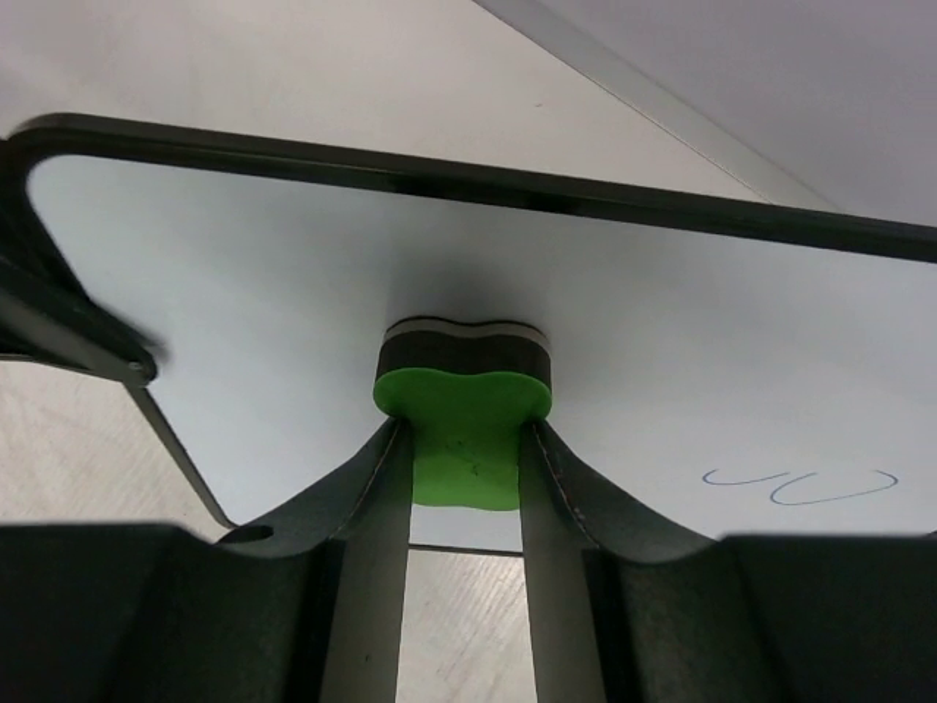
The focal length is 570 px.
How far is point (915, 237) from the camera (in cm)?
10.6
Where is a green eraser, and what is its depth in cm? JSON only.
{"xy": [466, 384], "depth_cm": 12.7}
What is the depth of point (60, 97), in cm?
29.2
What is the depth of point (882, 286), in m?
0.114
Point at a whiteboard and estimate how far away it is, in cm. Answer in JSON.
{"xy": [743, 381], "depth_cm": 14.3}
